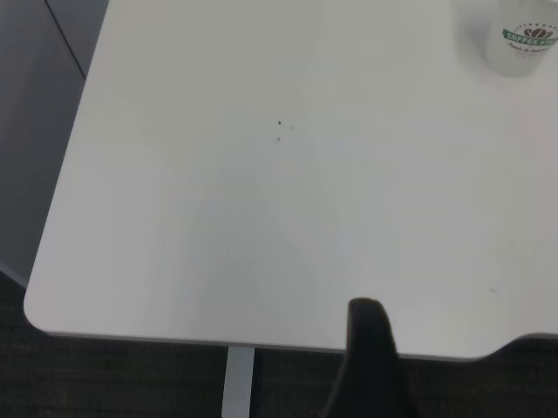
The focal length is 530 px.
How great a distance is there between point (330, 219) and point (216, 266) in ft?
0.389

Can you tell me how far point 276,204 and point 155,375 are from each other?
2.894 ft

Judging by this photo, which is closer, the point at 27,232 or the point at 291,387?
the point at 27,232

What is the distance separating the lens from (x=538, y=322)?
47.0cm

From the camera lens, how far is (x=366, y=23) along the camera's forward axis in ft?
2.067

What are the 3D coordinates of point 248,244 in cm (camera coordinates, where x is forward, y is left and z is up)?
(50.7, 3.5, -2.8)

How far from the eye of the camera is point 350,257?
1.639 feet

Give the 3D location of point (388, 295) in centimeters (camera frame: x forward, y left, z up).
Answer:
(48.3, -9.3, -7.3)

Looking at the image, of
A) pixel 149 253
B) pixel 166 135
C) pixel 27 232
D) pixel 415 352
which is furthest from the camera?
pixel 27 232

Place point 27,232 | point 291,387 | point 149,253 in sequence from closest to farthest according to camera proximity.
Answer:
point 149,253 < point 27,232 < point 291,387

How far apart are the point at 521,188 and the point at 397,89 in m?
0.167

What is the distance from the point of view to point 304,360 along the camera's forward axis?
1260 mm

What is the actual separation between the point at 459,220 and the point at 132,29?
431 millimetres

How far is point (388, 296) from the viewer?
18.98 inches

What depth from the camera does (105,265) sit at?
50.0cm

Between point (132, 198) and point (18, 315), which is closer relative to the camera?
point (132, 198)

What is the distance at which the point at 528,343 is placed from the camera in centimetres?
126.2

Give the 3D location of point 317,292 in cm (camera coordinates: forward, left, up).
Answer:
(48.5, -3.0, -7.0)

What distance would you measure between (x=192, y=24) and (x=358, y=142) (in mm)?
251

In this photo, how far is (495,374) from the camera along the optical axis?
1.233 m

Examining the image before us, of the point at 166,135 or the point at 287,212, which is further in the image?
the point at 166,135

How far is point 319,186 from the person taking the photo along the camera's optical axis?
0.534 meters

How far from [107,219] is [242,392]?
79.4cm
